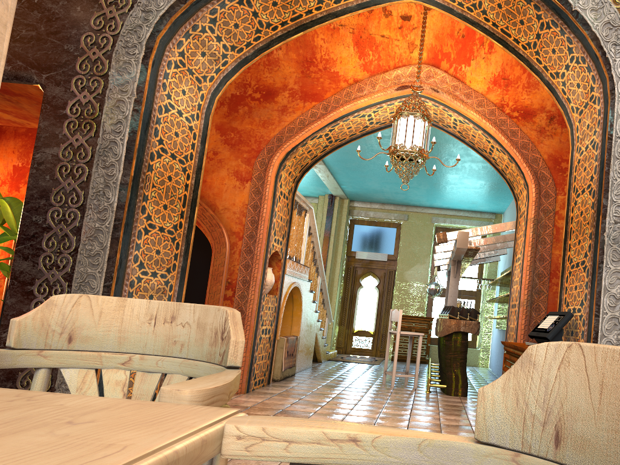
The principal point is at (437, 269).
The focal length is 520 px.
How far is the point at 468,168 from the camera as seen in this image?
10.9 meters

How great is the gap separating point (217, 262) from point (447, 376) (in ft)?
13.1

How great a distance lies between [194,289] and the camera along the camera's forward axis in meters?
7.81

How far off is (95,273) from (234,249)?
336cm

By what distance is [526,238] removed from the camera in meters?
7.11

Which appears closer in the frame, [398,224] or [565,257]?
[565,257]

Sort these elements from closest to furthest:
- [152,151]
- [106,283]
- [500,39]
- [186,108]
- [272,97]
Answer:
[106,283] < [152,151] < [186,108] < [500,39] < [272,97]

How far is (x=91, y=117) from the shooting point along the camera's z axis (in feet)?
12.9

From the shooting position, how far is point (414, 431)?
822mm

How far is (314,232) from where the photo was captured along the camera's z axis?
396 inches

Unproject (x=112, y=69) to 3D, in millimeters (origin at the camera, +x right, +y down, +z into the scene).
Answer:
(-2445, -1506, 3881)

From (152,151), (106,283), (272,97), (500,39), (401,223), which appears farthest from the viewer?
(401,223)

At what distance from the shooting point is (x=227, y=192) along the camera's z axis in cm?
714

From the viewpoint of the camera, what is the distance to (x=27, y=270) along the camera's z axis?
382cm

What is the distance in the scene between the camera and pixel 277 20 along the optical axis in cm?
484

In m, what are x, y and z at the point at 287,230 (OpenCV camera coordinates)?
(-2.30, -0.61, 8.08)

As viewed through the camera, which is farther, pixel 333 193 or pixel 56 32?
pixel 333 193

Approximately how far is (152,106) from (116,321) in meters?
3.22

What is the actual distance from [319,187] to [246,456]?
44.3 feet

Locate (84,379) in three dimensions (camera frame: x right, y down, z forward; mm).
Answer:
(-1008, 318, 1494)

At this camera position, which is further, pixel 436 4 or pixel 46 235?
pixel 436 4

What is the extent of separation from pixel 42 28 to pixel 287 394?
4882mm

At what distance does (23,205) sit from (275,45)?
2.62m
